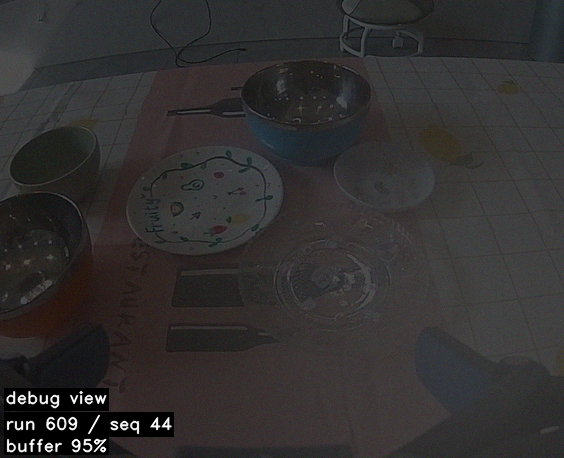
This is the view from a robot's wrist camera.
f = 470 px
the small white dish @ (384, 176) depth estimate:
45 centimetres
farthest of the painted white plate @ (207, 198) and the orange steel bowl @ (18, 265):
the painted white plate
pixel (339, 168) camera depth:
45 centimetres
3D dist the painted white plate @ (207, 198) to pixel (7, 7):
158 centimetres
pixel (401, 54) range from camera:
138 centimetres
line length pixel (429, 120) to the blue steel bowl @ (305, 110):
16 centimetres
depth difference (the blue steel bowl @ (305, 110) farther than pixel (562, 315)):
14 centimetres
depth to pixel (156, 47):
159 centimetres
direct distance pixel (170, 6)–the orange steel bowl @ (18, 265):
140 centimetres
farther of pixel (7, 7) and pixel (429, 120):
pixel (7, 7)
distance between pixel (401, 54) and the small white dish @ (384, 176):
108 centimetres
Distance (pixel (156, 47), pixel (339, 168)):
139 centimetres
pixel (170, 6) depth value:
149 centimetres
